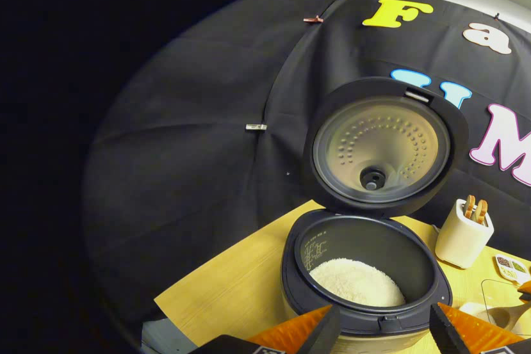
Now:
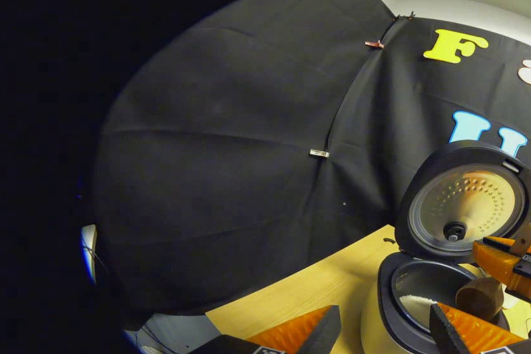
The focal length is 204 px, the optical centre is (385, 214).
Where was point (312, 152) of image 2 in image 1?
[248, 127]
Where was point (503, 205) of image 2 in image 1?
[424, 145]
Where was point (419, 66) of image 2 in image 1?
[358, 34]
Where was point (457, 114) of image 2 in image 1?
[395, 72]
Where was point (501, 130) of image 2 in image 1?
[443, 84]
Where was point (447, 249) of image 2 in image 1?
[370, 201]
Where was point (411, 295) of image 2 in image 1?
[339, 258]
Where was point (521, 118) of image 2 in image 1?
[464, 73]
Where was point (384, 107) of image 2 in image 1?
[319, 74]
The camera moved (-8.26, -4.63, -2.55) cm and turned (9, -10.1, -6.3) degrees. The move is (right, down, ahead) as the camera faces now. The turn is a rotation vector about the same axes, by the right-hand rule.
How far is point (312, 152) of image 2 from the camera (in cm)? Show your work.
Match in image 1: (248, 127)
Lens distortion: too large to triangulate
Estimated depth ≈ 80.0 cm
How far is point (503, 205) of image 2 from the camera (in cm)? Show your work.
Match in image 1: (424, 145)
Lens distortion: too large to triangulate
Estimated depth ≈ 31.1 cm
